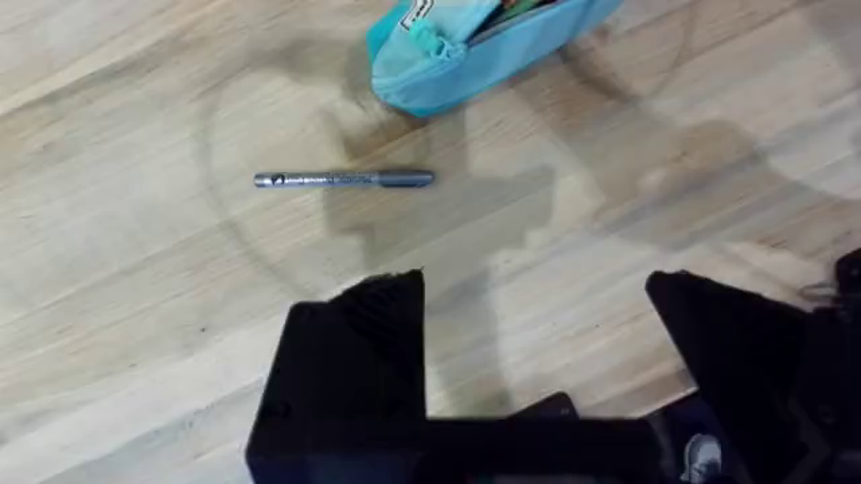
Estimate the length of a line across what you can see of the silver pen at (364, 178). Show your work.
Real size ~ 14.4 cm
Edge pixels: (254, 178), (433, 178)
Size in pixels = 433 - 254 = 179 px
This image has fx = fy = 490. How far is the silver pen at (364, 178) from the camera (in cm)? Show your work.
Distance = focal length * real size / size in pixels = 490 * 14.4 / 179 = 39.4 cm
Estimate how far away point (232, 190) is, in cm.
39.3
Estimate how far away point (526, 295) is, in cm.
45.2
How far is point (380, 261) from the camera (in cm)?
42.5
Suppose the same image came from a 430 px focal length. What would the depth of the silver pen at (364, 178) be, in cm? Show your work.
Distance = focal length * real size / size in pixels = 430 * 14.4 / 179 = 34.6 cm
